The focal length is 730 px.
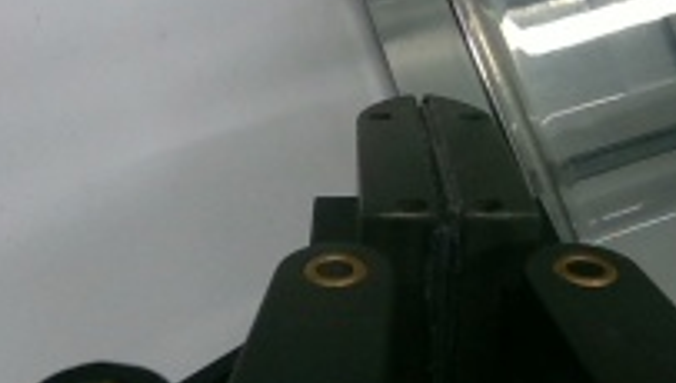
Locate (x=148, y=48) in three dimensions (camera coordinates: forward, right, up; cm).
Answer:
(14.6, -3.8, 2.9)

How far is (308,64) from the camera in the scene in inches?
5.80

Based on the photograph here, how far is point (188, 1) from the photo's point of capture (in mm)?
149

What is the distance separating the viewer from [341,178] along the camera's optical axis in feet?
0.46

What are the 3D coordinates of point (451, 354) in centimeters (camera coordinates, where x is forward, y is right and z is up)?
(8.5, 1.3, -1.9)

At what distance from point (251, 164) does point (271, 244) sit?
16 mm

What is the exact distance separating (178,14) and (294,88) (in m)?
0.03

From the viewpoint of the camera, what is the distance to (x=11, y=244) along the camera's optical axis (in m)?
0.13

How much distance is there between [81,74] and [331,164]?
52 millimetres

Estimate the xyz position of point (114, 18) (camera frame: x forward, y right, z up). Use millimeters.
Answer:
(147, -45, 35)

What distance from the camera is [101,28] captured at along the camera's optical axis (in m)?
0.15

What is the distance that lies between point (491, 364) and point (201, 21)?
0.10m

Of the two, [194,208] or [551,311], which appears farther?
[194,208]

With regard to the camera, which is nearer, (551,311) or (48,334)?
(551,311)

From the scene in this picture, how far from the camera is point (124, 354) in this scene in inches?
5.12

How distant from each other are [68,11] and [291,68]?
0.150ft

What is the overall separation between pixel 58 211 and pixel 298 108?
4.9 cm

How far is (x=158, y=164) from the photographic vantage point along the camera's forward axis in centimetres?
14.0

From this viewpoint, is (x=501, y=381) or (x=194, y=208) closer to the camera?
(x=501, y=381)

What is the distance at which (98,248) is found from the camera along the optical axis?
135 millimetres

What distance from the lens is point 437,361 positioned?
0.09 m
